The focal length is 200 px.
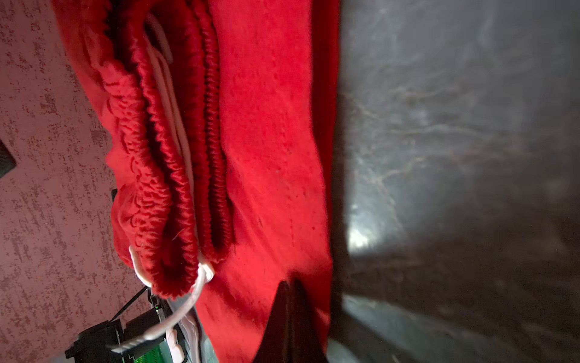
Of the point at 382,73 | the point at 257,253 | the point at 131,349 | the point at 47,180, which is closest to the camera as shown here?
the point at 382,73

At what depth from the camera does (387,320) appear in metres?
0.068

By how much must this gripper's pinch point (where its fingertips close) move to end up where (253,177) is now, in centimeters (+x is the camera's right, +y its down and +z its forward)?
(-1.5, -5.0, 0.3)

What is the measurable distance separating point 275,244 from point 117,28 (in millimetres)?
107

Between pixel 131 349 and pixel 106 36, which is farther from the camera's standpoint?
pixel 131 349

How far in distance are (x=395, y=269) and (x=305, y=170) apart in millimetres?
42

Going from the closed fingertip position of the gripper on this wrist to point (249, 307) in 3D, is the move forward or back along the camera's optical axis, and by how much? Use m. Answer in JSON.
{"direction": "forward", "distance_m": 0.036}

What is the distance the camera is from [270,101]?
0.254 feet

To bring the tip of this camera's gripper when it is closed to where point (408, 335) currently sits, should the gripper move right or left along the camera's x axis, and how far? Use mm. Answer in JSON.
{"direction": "right", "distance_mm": 40}

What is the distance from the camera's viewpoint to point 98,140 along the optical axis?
553 millimetres

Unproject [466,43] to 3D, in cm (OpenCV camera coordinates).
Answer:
(3.7, -2.6, 4.2)

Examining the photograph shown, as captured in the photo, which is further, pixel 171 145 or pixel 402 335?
pixel 171 145

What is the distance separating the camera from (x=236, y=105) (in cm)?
9.3

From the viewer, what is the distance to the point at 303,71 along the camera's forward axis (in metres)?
0.065

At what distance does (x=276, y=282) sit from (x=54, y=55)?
0.746 meters

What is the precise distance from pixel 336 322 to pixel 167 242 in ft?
0.295

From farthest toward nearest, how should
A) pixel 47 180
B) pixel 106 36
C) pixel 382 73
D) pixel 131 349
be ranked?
pixel 47 180 → pixel 131 349 → pixel 106 36 → pixel 382 73

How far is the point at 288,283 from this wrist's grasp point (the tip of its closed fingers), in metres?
0.005

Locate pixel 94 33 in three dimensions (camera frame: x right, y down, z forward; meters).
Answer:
(-0.073, -0.051, 0.077)

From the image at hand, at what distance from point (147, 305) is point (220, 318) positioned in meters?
0.730

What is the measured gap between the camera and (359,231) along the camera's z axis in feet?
0.229

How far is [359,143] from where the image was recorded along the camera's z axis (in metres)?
0.063

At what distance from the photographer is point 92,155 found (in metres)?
0.546

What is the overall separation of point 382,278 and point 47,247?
2.557ft

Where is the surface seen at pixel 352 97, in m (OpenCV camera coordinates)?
(0.020, -0.022, 0.061)

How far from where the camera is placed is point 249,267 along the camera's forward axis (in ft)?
0.399
